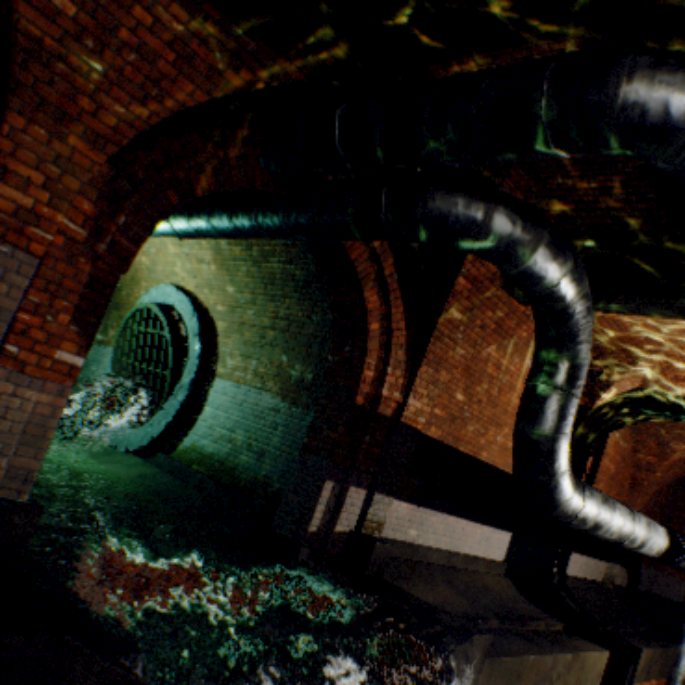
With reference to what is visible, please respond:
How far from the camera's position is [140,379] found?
1249 centimetres

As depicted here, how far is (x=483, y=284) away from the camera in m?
7.47

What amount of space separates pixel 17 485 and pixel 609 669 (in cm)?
918

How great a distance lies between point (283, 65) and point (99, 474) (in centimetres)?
782

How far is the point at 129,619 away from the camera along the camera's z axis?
14.6ft

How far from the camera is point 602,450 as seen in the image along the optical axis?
13.1m

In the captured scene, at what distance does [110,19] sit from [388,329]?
14.2 ft

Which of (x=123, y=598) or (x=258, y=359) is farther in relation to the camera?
(x=258, y=359)

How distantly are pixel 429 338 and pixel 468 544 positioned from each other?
4.16m

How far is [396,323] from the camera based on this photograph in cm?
773

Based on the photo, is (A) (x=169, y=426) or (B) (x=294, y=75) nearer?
(B) (x=294, y=75)

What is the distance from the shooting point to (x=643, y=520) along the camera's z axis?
317 inches

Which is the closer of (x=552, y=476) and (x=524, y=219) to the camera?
(x=524, y=219)

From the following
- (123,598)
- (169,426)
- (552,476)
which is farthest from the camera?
(169,426)

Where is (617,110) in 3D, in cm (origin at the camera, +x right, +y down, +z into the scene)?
(168, -138, 359)

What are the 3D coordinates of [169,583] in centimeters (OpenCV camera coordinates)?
(-173, 249, 608)

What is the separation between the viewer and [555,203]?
5.96 metres

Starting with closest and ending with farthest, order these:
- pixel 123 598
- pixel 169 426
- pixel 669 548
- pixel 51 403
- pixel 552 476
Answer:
pixel 123 598 < pixel 51 403 < pixel 552 476 < pixel 669 548 < pixel 169 426

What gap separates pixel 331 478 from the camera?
295 inches

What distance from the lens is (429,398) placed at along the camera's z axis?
8143mm

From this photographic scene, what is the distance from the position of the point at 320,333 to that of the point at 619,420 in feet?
21.2

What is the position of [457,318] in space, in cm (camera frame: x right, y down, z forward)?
(155, -28, 777)

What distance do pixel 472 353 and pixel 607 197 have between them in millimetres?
3253
